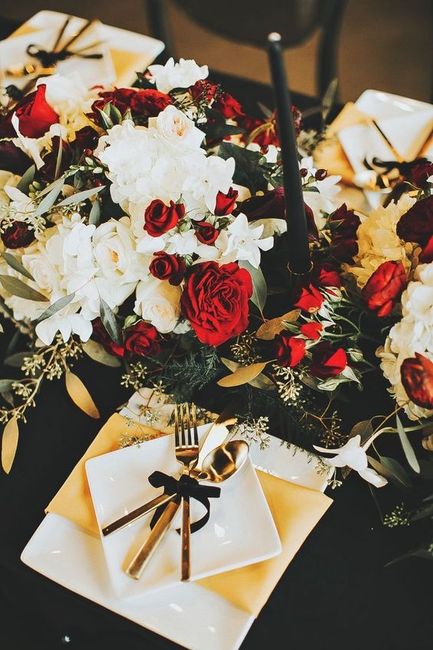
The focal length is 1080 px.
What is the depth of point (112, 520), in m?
1.18
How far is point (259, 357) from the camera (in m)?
1.25
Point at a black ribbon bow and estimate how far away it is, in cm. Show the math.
Pixel: (56, 56)
Edges: (27, 53), (102, 56)
Size in the image = √((102 - 27)² + (56 - 53)²) = 75 px
Real size ≈ 12.0 cm
Distance = focal length · real size / size in the image = 1080 · 12.0 / 75 = 172.8 cm
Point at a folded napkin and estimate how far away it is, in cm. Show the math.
Pixel: (226, 584)
Edges: (70, 474), (298, 548)
Size in the image = √((298 - 70)² + (548 - 474)²) = 240 px
Real size ≈ 26.0 cm
Distance = focal length · real size / size in the image = 1080 · 26.0 / 240 = 117.0 cm
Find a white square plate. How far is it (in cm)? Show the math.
Pixel: (206, 542)
Edges: (92, 496), (280, 544)
Size in the image = √((280 - 92)² + (544 - 496)²) = 194 px
Real size ≈ 21.0 cm
Distance = focal length · real size / size in the image = 1080 · 21.0 / 194 = 116.9 cm
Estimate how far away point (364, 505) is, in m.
1.21
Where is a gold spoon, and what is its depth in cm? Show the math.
Pixel: (208, 472)
Edges: (102, 534), (248, 447)
Size in the image = √((248 - 102)² + (534 - 447)²) = 170 px
Real size ≈ 19.0 cm
Distance = focal length · real size / size in the image = 1080 · 19.0 / 170 = 120.7 cm
